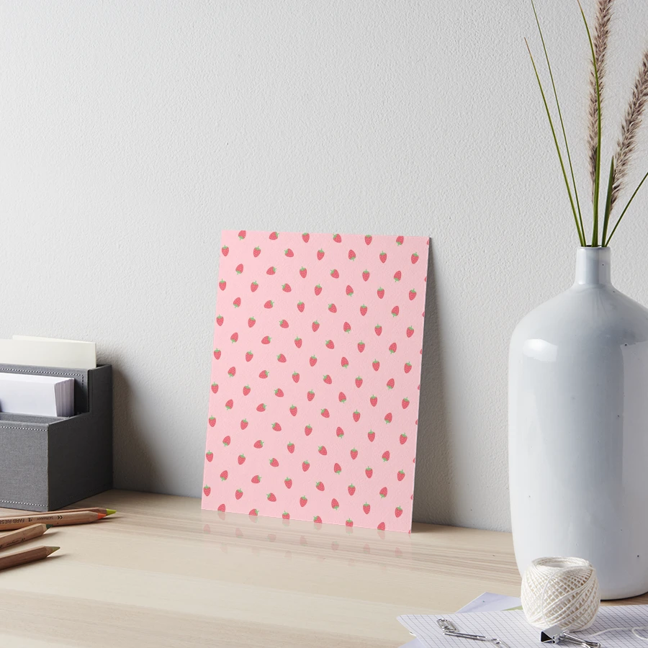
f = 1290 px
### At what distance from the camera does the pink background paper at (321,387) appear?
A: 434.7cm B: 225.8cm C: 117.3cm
C: 117.3cm

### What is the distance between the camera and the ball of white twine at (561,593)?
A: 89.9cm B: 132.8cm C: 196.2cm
A: 89.9cm

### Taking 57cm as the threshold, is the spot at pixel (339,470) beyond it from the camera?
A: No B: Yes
B: Yes

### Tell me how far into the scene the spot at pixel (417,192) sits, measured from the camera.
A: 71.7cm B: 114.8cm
B: 114.8cm

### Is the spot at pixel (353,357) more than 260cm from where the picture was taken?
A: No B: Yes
A: No

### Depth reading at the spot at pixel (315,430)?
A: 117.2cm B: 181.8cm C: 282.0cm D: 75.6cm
A: 117.2cm

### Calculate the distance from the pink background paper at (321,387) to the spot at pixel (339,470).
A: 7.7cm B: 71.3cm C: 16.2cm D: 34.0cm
A: 7.7cm

